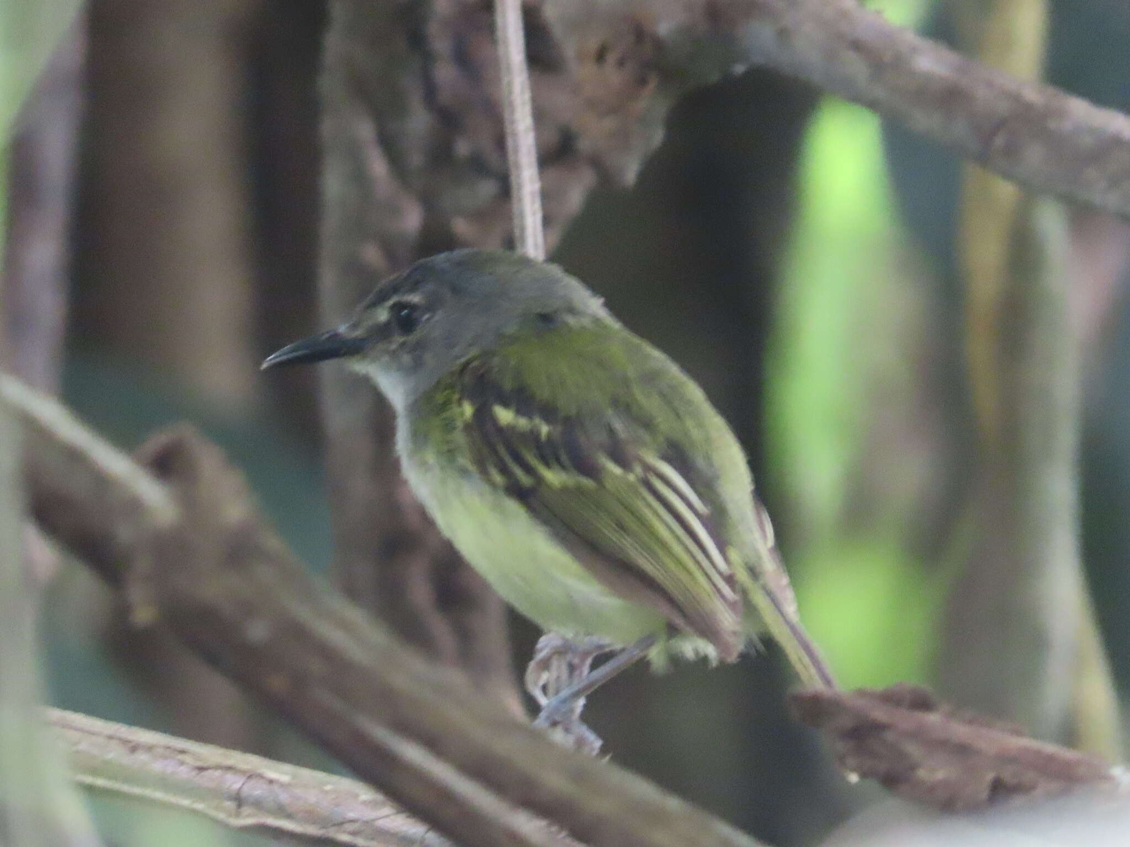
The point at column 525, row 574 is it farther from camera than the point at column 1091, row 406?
nope
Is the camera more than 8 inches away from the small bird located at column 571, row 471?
yep
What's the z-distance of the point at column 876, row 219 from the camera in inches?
15.2 inches
